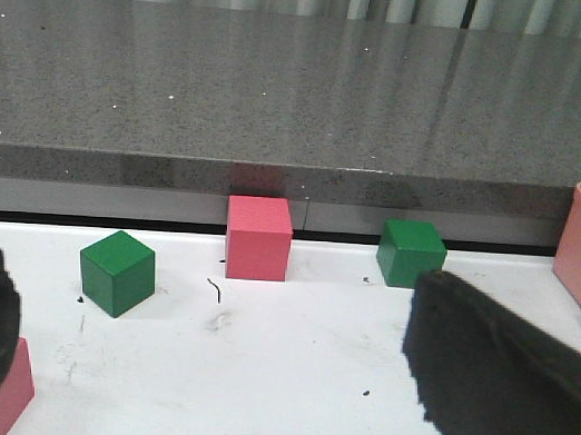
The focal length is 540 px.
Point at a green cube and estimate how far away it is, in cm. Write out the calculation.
Pixel: (410, 253)
Opposite edges: (377, 251), (444, 258)
Size in the image = √((444 − 377)² + (258 − 251)²) = 67 px
Physical size ≈ 6.5 cm
Depth = focal length × physical size / size in the image = 540 × 6.5 / 67 = 52.4 cm
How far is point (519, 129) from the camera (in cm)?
67.4
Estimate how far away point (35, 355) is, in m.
0.438
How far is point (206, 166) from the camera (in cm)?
55.0
